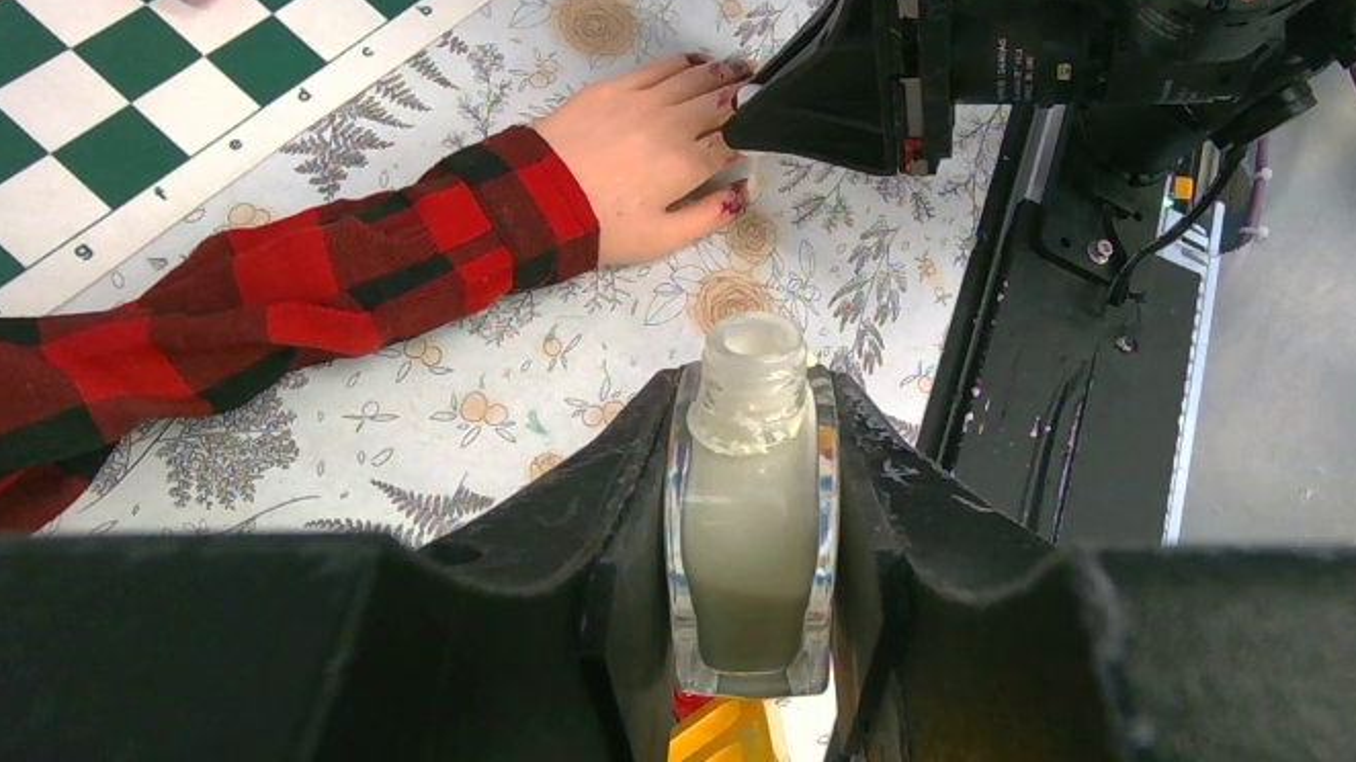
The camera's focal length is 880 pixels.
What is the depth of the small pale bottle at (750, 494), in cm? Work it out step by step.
Physical size: about 4.7 cm
Opposite edges: (750, 314), (750, 695)
Apparent size = 695 - 314 = 381 px
Depth = focal length * physical size / apparent size = 880 * 4.7 / 381 = 10.9 cm
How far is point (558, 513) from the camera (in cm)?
8.7
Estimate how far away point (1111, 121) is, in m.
0.491
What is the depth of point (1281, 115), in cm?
40.6
